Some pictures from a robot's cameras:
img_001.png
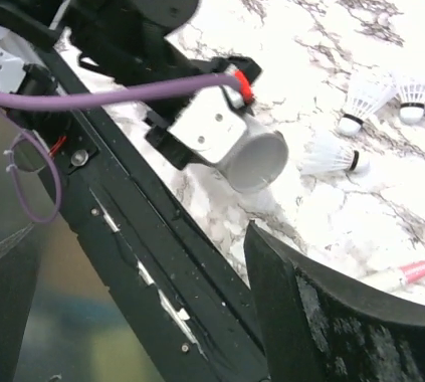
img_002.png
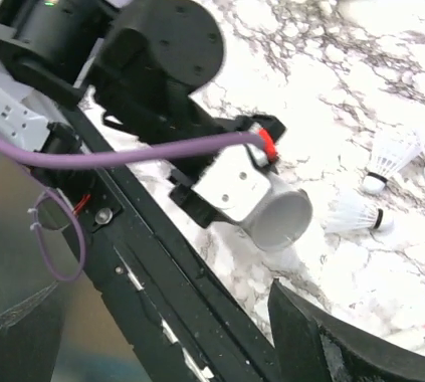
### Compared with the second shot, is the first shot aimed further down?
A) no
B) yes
B

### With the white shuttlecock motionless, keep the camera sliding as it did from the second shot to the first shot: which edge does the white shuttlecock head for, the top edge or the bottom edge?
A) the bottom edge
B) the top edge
B

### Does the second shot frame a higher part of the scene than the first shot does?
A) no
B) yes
B

